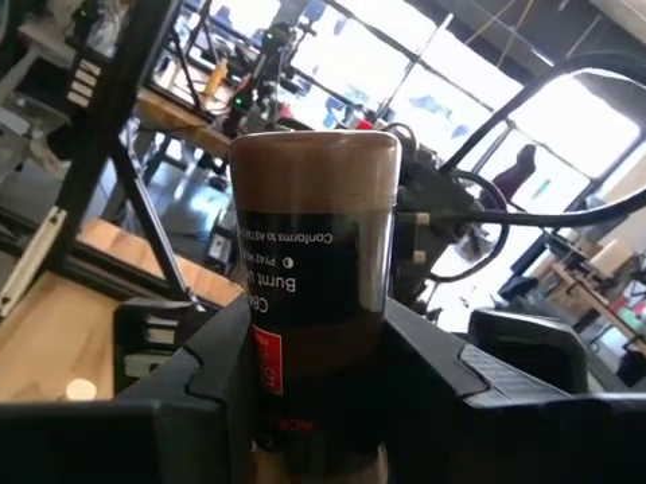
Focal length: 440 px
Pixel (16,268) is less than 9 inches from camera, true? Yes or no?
No.
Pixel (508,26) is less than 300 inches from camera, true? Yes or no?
Yes.
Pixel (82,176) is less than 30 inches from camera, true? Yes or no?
Yes.
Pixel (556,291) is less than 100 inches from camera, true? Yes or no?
No.
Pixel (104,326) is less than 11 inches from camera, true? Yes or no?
No.
